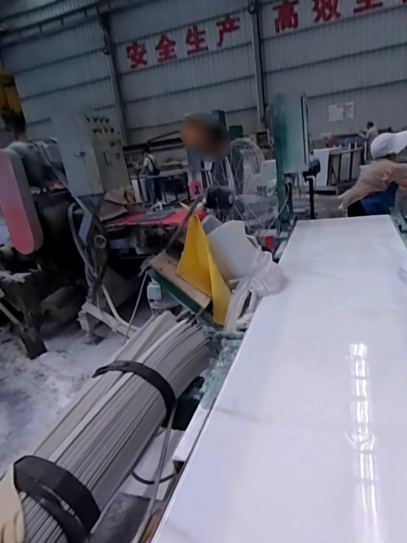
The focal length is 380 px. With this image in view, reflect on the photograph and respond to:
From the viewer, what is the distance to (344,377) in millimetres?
1012

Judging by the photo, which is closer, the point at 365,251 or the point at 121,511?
the point at 121,511

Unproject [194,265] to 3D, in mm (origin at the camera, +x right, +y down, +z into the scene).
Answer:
(-38, -24, 1523)

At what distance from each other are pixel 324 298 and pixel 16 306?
206.9 cm

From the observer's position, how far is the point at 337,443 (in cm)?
81.3

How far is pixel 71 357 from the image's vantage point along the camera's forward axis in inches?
96.07

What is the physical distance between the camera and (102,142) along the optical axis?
91.15 inches

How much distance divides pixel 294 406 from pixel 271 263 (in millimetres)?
744

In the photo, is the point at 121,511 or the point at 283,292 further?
the point at 283,292

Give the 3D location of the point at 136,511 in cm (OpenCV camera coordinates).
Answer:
(-19.6, 69.8, 111.0)

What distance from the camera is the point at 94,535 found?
3.408 feet

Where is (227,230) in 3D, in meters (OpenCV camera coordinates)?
(0.099, -0.171, 1.591)

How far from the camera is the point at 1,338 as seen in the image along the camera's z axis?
2.574 m

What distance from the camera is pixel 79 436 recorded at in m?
0.974

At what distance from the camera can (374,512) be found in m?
0.642

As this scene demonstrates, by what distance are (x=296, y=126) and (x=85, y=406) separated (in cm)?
190.7

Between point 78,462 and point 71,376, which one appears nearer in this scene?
point 78,462

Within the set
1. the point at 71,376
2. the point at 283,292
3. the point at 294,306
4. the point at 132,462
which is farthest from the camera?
the point at 71,376

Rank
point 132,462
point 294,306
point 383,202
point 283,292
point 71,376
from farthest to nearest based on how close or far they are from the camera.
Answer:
point 383,202 > point 71,376 > point 283,292 > point 294,306 > point 132,462

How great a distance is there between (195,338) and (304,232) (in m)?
1.340

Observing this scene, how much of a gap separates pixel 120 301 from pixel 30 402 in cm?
90.0

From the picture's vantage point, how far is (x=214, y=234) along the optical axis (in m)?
1.555

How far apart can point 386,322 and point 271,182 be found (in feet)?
4.566
